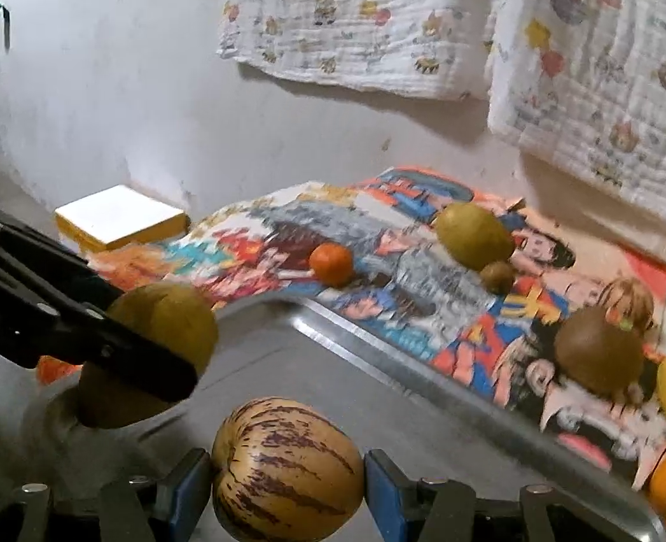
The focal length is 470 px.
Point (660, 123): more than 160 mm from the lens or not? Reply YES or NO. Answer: YES
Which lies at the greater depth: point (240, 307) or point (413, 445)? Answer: point (240, 307)
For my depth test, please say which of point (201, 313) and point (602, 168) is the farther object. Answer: point (602, 168)
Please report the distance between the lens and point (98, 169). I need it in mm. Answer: 1411
